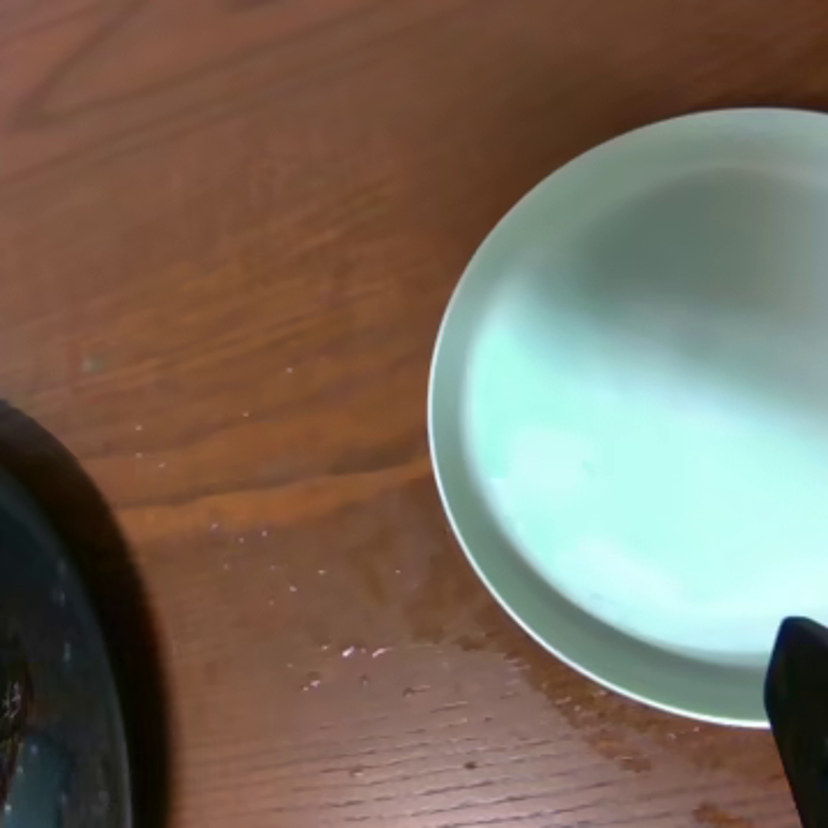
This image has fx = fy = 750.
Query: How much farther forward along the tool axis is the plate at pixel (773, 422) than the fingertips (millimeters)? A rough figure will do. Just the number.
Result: 145
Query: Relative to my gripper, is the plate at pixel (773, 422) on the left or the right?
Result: right
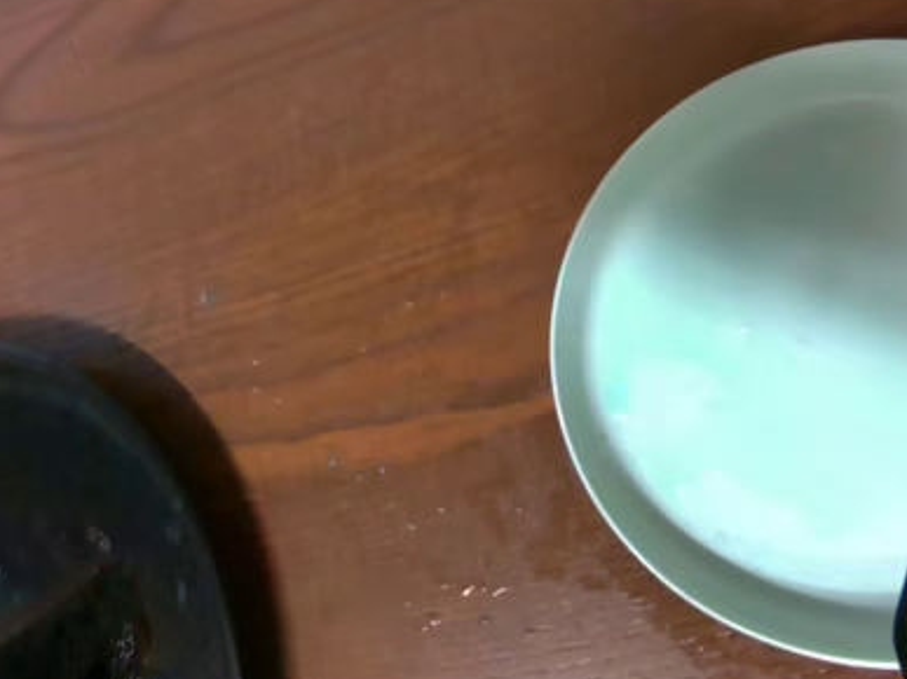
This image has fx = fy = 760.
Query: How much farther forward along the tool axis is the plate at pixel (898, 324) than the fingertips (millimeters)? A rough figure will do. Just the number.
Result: 151
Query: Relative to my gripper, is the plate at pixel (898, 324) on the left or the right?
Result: right
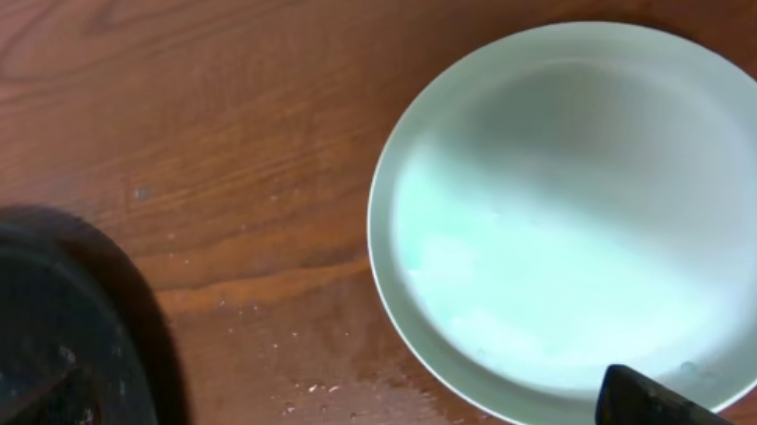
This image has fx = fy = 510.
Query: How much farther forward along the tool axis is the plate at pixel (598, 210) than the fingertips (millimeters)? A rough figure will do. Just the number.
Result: 151
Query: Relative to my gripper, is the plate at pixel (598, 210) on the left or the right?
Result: right
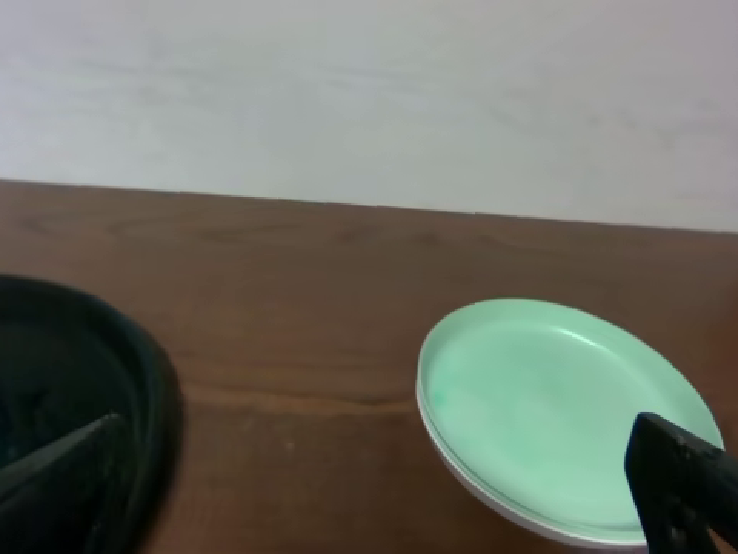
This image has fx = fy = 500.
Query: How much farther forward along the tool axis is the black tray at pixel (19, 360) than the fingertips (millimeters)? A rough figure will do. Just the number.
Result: 203
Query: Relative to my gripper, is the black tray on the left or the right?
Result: left
